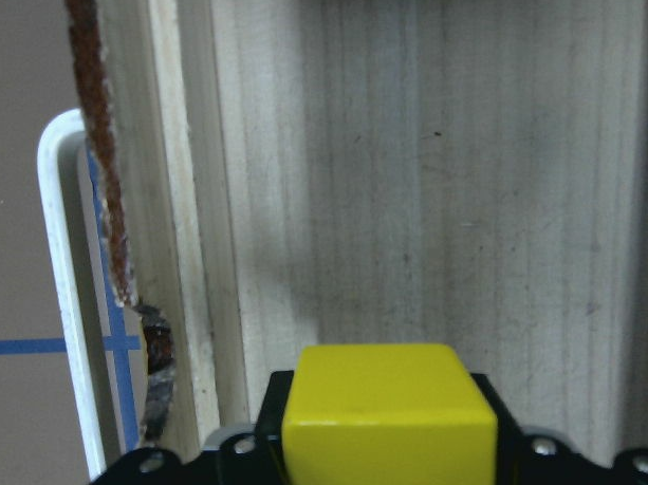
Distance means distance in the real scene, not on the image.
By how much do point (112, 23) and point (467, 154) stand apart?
0.128 meters

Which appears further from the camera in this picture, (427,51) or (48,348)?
(48,348)

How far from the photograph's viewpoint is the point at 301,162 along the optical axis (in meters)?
0.193

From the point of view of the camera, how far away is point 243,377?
0.208m

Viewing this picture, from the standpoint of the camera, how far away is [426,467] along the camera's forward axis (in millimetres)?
120

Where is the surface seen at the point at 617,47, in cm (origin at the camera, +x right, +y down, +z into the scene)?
(10.9, -7.2, 17.9)

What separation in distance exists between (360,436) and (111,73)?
0.365 feet

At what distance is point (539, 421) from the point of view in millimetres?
208

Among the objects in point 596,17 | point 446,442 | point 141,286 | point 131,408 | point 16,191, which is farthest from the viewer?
point 131,408

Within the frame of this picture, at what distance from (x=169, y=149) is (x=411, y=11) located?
0.102m

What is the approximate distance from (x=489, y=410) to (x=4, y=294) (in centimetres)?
32.1

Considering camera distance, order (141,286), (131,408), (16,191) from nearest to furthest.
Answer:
1. (141,286)
2. (16,191)
3. (131,408)

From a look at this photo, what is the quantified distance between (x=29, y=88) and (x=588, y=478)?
34.0 cm

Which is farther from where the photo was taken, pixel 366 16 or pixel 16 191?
pixel 16 191

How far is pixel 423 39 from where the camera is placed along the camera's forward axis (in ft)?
0.598

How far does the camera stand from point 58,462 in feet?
1.125

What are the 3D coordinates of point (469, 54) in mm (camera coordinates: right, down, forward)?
(54, -70, 182)

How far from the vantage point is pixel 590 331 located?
19.9cm

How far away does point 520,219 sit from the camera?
192mm

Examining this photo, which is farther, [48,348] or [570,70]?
[48,348]

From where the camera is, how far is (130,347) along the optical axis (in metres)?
0.330

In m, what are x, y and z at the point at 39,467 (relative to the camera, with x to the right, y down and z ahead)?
(-0.199, 0.157, 0.343)

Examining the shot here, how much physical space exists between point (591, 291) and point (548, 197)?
4.3 cm
